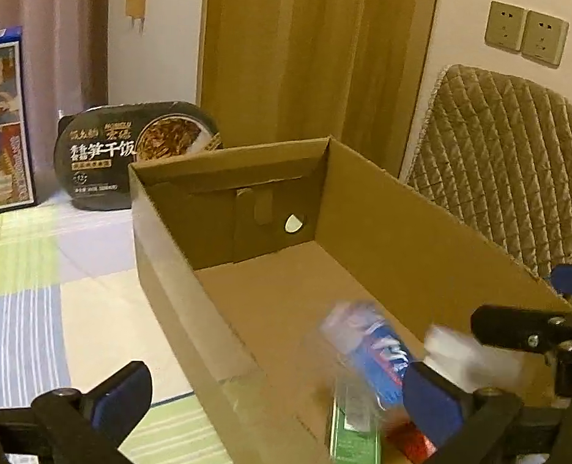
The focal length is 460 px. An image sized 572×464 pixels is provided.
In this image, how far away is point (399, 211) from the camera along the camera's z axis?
0.404m

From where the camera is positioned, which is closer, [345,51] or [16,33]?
[16,33]

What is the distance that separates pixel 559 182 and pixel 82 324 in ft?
2.309

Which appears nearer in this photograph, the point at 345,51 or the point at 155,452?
the point at 155,452

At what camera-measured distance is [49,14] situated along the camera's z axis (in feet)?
3.708

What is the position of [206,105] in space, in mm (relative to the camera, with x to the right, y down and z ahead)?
(-129, -207, 723)

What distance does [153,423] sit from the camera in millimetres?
311

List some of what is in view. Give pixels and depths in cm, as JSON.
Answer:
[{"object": "counter", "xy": [43, 296], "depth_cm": 40.7}]

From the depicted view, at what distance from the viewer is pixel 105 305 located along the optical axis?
411 millimetres

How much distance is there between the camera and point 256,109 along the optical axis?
77.2 centimetres

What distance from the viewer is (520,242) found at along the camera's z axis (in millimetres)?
722

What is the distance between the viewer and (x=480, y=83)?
30.20 inches

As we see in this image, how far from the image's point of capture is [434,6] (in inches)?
33.52

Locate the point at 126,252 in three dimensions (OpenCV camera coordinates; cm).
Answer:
(-17.6, 2.1, 48.6)

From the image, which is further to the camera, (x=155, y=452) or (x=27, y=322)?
(x=27, y=322)

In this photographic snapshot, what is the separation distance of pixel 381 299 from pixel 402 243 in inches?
2.83

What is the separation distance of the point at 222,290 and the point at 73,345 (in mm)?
157

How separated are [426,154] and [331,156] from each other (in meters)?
0.486
